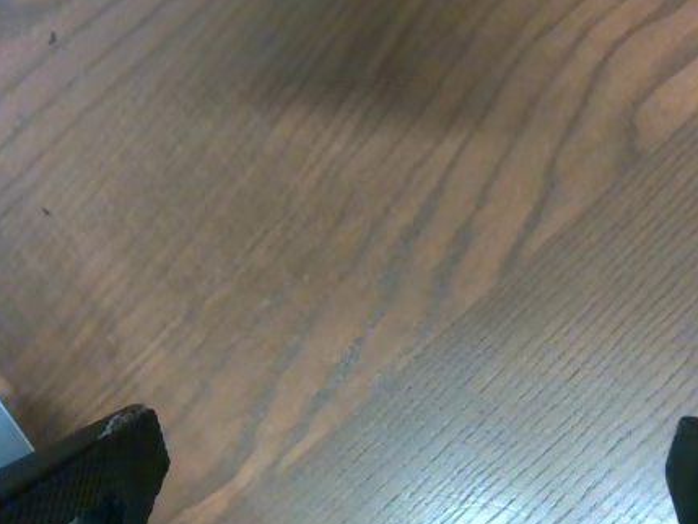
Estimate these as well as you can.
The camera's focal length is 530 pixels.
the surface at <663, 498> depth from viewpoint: 21 centimeters
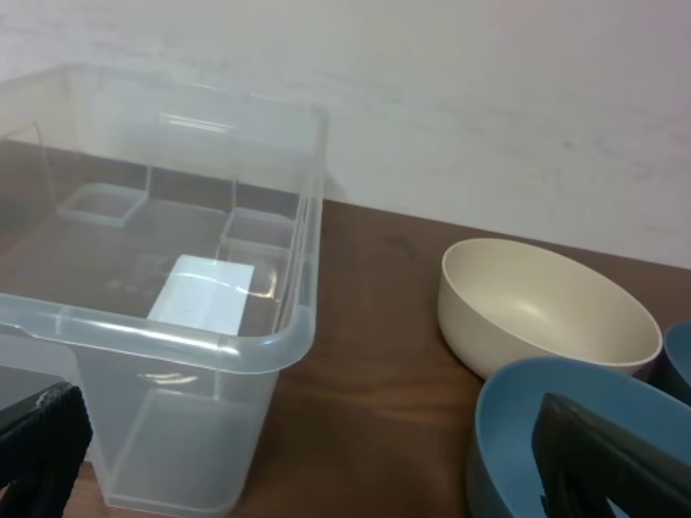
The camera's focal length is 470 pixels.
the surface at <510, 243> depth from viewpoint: 46 centimeters
